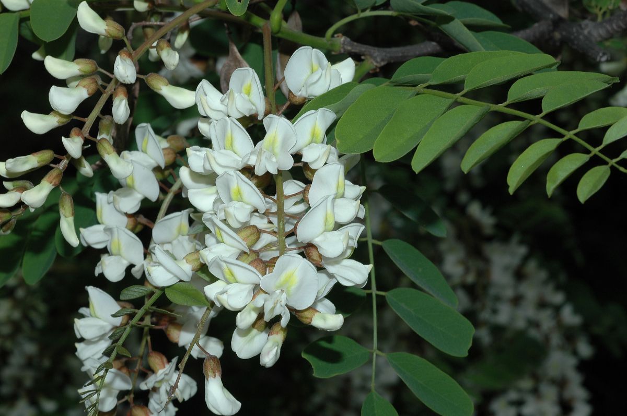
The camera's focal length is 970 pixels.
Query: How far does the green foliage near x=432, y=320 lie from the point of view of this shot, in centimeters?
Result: 33.0
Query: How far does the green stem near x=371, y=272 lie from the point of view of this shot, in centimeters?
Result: 33.5
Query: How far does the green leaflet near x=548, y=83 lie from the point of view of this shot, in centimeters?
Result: 28.1
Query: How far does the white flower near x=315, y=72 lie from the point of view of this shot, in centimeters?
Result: 28.5
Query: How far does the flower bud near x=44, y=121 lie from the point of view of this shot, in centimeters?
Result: 28.6
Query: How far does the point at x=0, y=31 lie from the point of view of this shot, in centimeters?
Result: 31.5
